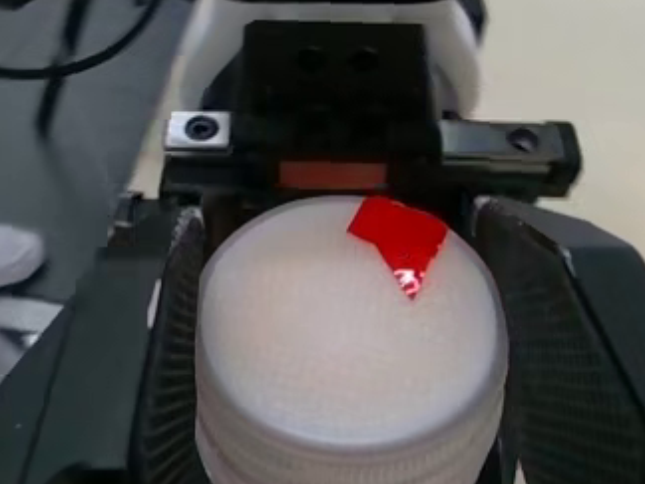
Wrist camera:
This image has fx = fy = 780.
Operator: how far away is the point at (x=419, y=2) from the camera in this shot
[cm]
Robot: Roughly 13.2 cm
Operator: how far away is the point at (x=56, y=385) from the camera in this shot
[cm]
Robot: Roughly 6.5 cm
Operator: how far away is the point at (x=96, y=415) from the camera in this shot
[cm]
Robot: Roughly 6.2 cm
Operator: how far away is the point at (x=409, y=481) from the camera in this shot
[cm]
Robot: Roughly 8.8 cm
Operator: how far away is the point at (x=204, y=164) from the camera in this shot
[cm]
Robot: Roughly 12.0 cm
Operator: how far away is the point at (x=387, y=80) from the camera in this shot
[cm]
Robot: Roughly 12.6 cm
